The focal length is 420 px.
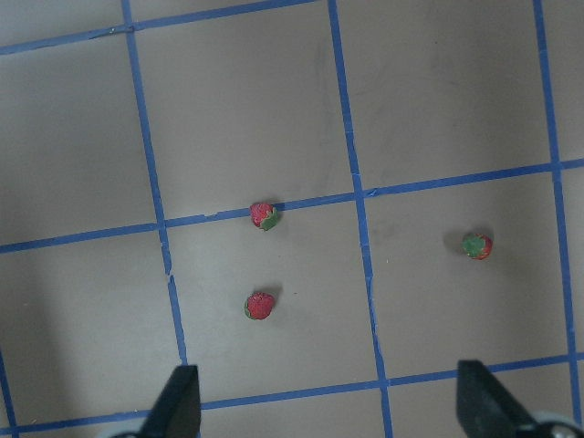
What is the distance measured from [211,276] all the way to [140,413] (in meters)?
0.202

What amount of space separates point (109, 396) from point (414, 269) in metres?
0.418

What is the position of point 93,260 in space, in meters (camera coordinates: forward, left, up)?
(0.525, 0.248, -0.050)

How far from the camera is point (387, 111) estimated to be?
50.3cm

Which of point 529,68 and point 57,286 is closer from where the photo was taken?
point 529,68

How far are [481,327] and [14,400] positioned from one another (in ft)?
1.974

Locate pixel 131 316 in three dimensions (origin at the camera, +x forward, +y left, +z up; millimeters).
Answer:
(530, 202, -120)

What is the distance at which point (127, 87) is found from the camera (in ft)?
1.664

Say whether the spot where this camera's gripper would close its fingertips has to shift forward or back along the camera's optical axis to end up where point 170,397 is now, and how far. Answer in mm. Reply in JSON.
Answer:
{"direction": "back", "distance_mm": 37}

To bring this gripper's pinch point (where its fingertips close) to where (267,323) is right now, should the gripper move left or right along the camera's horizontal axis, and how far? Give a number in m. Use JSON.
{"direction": "left", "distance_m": 0.044}

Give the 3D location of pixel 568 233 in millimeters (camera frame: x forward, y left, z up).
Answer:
(511, -334, -15)

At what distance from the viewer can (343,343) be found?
1.733 feet

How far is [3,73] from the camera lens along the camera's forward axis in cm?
50.9

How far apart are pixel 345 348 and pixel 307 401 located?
84 mm

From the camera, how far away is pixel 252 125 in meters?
0.508

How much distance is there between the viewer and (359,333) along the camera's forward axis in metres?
0.527

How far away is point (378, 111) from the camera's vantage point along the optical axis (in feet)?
1.652

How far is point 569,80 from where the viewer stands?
0.495 metres

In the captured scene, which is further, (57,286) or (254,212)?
(57,286)

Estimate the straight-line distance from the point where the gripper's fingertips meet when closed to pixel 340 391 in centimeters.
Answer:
40.8

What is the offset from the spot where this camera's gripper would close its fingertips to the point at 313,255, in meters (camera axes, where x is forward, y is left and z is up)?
(0.360, -0.013, 0.015)

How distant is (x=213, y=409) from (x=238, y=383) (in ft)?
0.153

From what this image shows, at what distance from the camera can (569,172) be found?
504 mm

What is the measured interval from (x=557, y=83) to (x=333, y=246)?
0.326 metres
